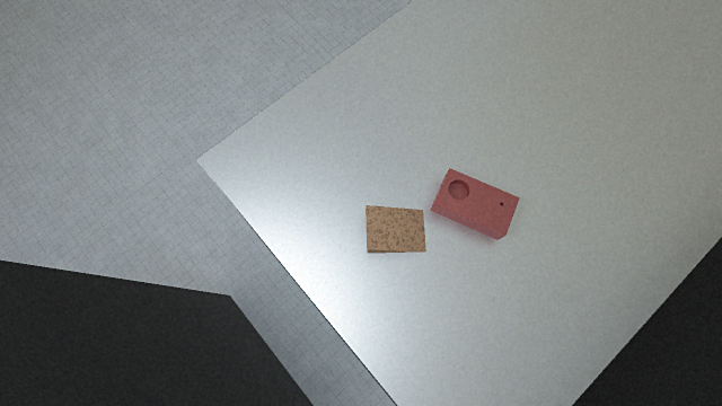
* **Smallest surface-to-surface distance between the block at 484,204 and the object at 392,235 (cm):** 1 centimetre
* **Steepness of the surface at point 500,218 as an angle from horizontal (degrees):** 0°
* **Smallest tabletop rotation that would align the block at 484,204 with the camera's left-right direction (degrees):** 25°
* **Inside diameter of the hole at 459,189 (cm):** 3 centimetres
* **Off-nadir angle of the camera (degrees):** 16°
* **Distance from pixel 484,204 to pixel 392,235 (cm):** 13 centimetres
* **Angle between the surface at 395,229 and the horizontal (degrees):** 21°
